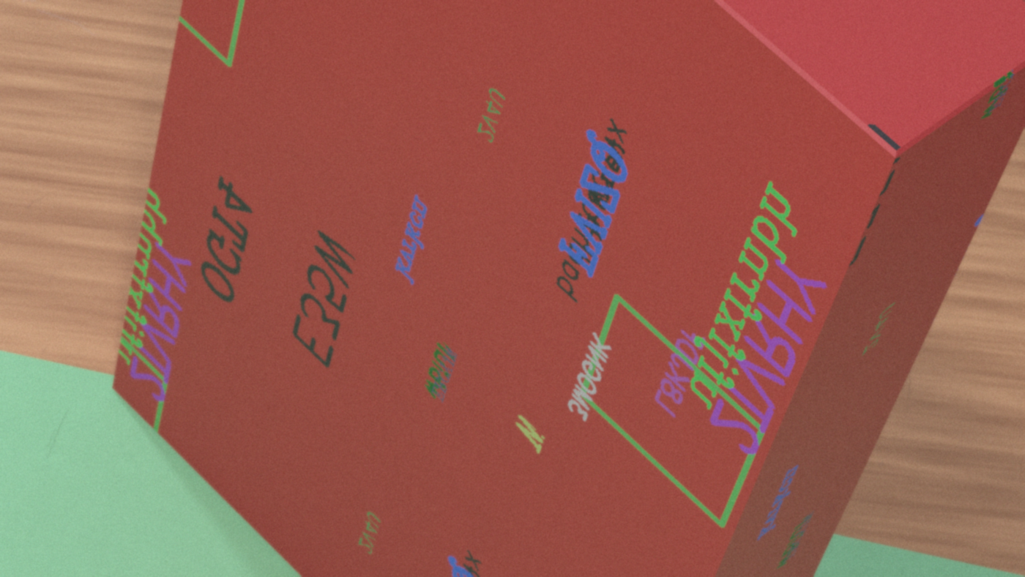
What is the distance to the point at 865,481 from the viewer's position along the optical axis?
0.999m

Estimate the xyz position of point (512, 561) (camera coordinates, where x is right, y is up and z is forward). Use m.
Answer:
(0.000, -0.065, 0.862)

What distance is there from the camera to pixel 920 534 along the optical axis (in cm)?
99.2

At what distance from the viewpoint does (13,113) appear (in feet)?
3.350

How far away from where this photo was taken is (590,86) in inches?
29.48

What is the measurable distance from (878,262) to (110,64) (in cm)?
36.7

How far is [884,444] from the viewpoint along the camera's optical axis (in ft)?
3.310

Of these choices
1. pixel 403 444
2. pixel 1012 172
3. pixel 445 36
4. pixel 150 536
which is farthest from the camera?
pixel 1012 172

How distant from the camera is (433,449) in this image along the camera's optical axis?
863mm

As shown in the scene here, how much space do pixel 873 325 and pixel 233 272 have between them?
196mm

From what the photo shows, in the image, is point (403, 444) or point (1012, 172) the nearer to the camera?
point (403, 444)

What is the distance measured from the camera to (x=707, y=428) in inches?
30.63

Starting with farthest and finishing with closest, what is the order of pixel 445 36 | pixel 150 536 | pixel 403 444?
pixel 150 536 → pixel 403 444 → pixel 445 36

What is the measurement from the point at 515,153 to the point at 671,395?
0.204 ft

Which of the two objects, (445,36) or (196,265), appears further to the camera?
(196,265)

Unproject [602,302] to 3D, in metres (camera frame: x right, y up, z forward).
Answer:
(0.020, -0.003, 0.783)

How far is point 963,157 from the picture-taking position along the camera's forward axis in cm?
72.4

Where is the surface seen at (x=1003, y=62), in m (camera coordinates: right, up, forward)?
(0.097, 0.044, 0.710)

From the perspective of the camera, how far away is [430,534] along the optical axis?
34.79 inches

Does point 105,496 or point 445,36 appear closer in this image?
point 445,36

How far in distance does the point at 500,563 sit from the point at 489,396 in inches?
2.06

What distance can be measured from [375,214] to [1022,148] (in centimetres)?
31.8

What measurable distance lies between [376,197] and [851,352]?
5.01 inches
